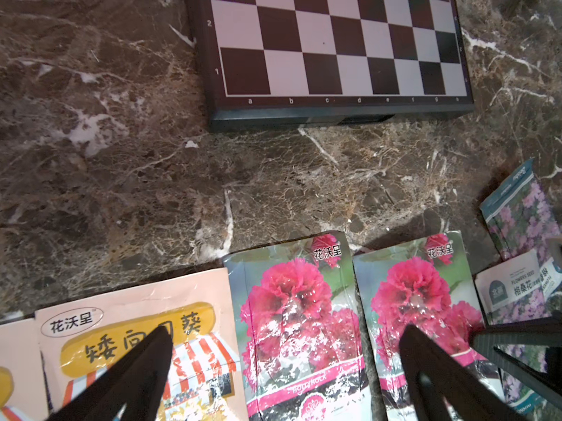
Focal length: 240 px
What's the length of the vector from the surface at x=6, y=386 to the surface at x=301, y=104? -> Approx. 0.243 m.
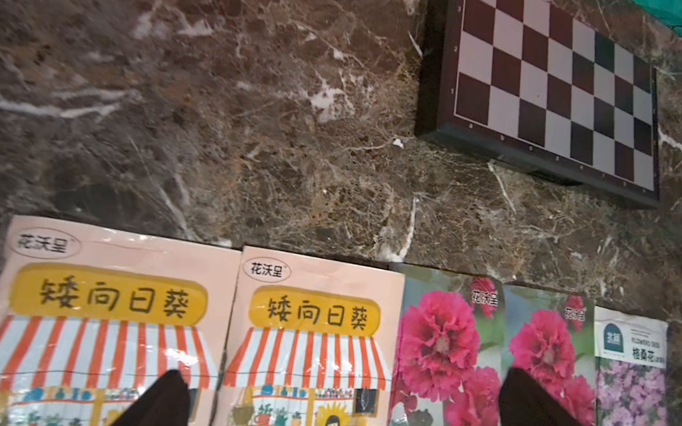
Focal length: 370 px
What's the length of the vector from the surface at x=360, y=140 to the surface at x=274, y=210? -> Approx. 0.078 m.
